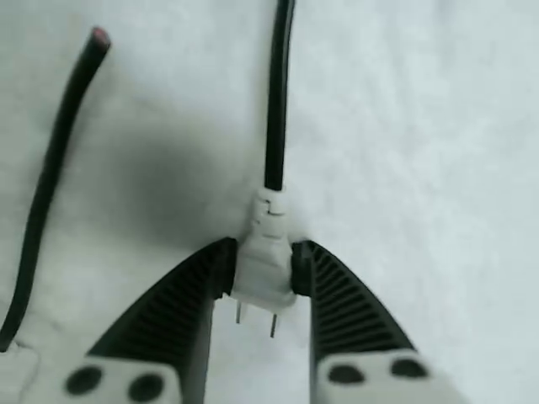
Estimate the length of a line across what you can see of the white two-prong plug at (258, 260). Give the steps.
Physical span ≈ 1.6 cm
Endpoints: (238, 257), (290, 265)
Span in pixels = √((290 − 238)² + (265 − 257)²) = 53 px
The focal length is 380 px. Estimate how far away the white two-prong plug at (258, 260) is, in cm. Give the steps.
Distance from the camera = focal length × physical span ÷ span in pixels = 380 × 1.6 ÷ 53 = 11.5 cm
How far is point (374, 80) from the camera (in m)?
0.087
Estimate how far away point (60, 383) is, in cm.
7.0
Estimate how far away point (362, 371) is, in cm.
7.5
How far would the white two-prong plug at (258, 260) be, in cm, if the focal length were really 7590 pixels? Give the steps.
Distance from the camera = focal length × physical span ÷ span in pixels = 7590 × 1.6 ÷ 53 = 229.1 cm
